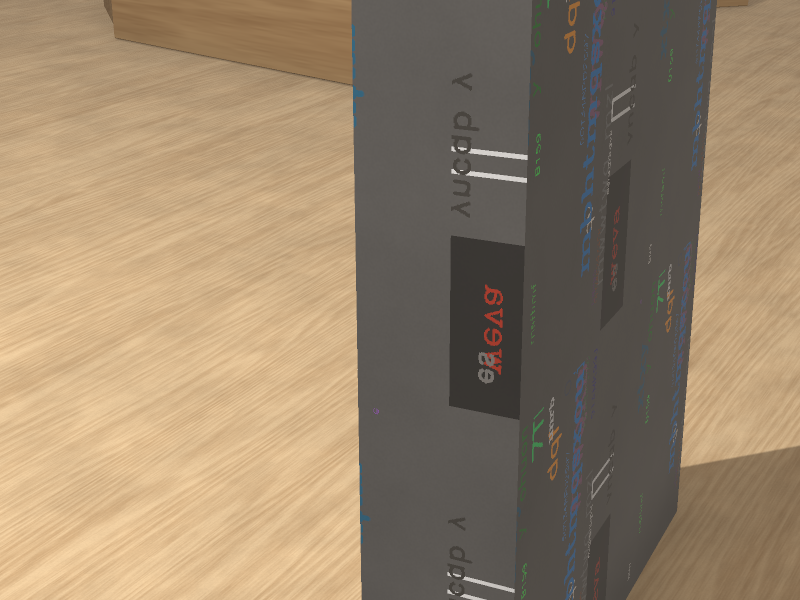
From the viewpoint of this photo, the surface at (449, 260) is 38.6 cm away.
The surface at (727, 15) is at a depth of 190.1 cm.
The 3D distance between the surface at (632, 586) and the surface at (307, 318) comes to 33.9 cm.
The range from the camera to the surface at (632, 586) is 56.0 cm.
